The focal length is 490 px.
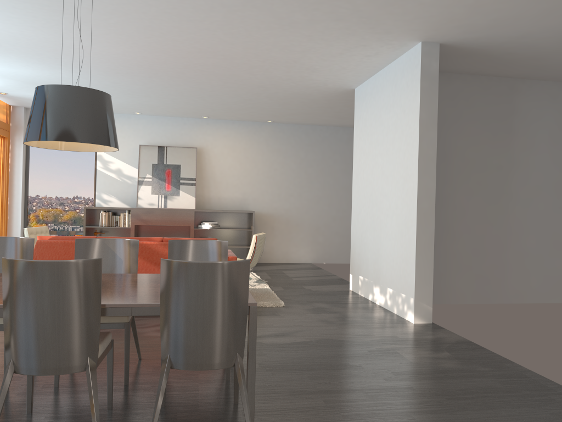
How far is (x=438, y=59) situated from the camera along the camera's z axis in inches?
215

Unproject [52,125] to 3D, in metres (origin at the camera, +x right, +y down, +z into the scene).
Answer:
(-1.34, -0.48, 2.86)

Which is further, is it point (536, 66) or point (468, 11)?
point (536, 66)

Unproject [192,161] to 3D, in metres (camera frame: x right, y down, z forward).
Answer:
(-1.90, -0.97, 10.44)

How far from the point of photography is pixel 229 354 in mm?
2599

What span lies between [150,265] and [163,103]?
4282 millimetres

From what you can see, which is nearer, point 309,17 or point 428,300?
point 309,17

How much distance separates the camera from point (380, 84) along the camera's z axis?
6.60m

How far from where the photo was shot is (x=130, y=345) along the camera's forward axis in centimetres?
428

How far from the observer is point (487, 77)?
22.1 feet

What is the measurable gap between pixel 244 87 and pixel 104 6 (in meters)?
3.26

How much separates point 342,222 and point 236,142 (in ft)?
9.89

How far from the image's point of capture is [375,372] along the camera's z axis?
3.75m

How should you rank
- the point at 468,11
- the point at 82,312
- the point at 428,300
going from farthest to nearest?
1. the point at 428,300
2. the point at 468,11
3. the point at 82,312

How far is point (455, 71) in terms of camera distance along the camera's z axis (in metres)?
6.54

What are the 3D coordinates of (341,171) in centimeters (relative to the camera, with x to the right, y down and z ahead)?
(139, -82, 1123)

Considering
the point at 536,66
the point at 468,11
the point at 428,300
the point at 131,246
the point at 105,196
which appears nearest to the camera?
the point at 131,246

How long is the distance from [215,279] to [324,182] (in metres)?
8.82

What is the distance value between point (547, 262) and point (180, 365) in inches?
241

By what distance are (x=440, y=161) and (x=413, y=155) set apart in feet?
4.08

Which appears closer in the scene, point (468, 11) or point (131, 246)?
point (131, 246)

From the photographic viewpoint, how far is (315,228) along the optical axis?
36.5 feet

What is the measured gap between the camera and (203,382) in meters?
3.45
